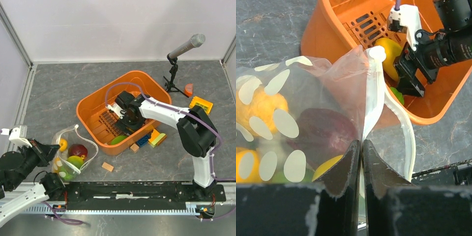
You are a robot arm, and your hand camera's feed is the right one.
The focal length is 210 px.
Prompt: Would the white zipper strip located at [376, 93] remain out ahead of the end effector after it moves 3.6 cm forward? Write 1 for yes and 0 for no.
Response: 0

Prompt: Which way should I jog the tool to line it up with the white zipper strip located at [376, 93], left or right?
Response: With respect to the fingers, the white zipper strip located at [376, 93] is located on the right.

